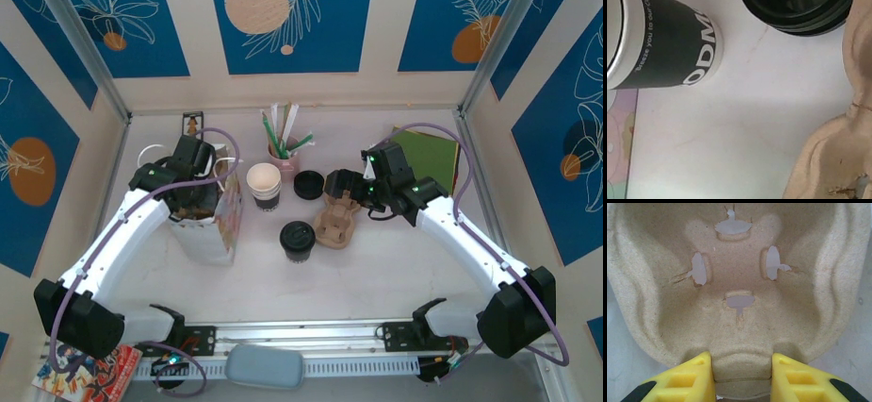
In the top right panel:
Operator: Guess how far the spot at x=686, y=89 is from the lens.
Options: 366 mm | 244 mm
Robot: 366 mm
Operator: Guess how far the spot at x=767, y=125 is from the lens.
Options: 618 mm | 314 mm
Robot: 314 mm
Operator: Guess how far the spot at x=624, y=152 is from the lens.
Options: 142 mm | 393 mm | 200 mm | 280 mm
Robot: 393 mm
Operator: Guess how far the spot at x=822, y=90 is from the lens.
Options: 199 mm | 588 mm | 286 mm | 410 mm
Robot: 286 mm
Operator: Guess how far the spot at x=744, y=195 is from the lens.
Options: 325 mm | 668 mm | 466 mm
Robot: 325 mm
